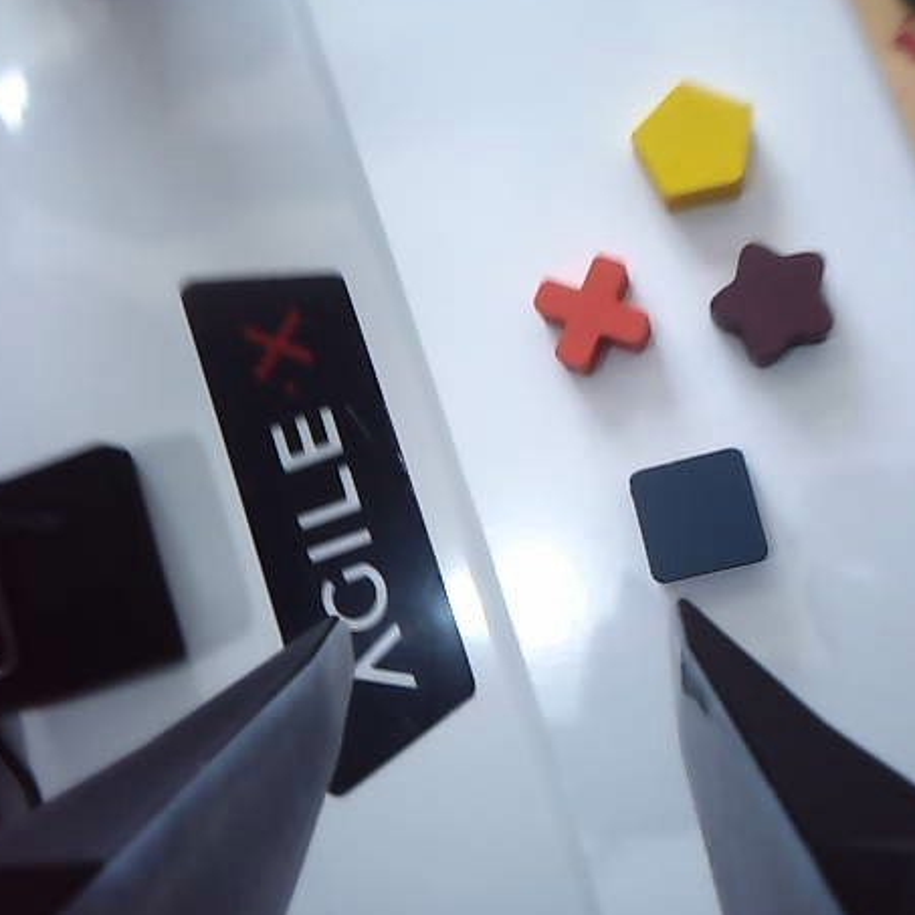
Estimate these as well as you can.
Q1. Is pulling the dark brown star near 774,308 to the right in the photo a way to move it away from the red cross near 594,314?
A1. yes

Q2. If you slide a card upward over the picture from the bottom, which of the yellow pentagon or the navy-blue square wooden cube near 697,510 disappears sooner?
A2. the navy-blue square wooden cube

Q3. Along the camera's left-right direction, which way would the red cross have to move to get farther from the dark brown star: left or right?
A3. left

